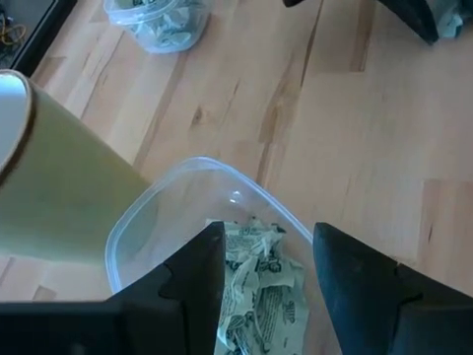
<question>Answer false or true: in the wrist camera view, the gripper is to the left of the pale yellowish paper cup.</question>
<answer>false</answer>
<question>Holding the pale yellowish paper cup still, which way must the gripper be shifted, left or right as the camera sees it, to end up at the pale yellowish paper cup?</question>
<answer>left</answer>
